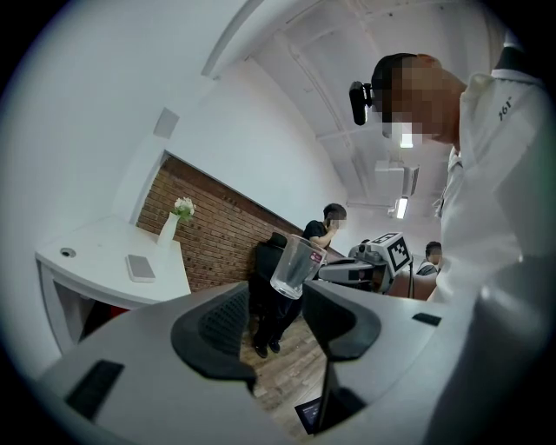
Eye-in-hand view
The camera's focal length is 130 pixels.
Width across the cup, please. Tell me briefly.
About 6.3 cm, judging by the image.

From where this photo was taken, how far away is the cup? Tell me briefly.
Somewhere near 20.0 cm.

